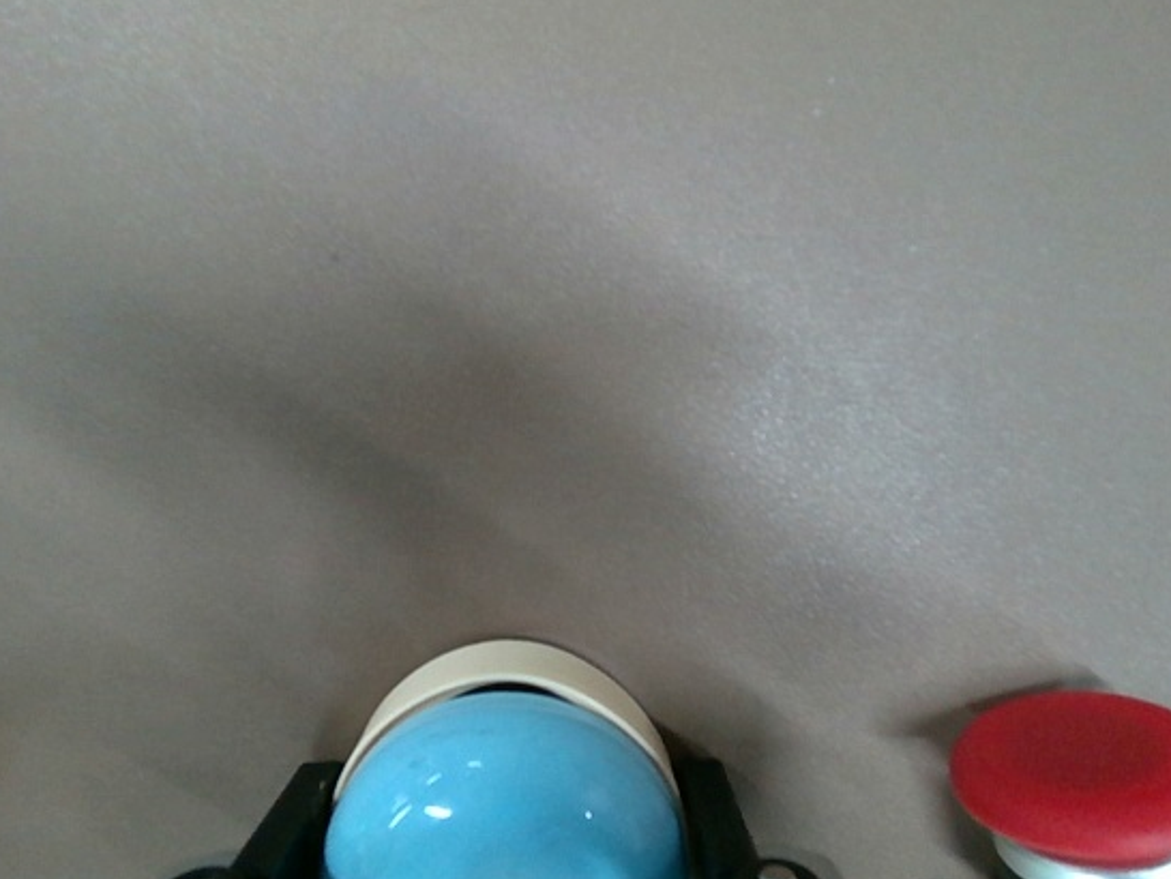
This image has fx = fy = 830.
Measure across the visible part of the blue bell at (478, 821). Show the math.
Real size: about 5.4 cm
Endpoints: (331, 821), (685, 821)
Size in the image = 685 - 331 = 354 px
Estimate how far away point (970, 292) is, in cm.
13.2
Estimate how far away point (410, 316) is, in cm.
13.6
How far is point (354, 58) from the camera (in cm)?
13.0
